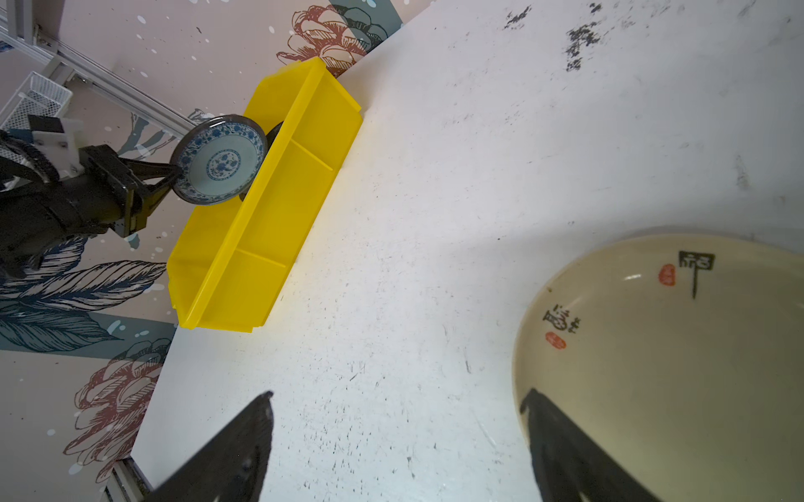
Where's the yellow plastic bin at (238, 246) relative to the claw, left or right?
left
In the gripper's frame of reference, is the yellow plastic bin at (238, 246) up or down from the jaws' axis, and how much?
down 69 millimeters
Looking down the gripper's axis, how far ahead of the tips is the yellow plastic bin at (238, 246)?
254 millimeters
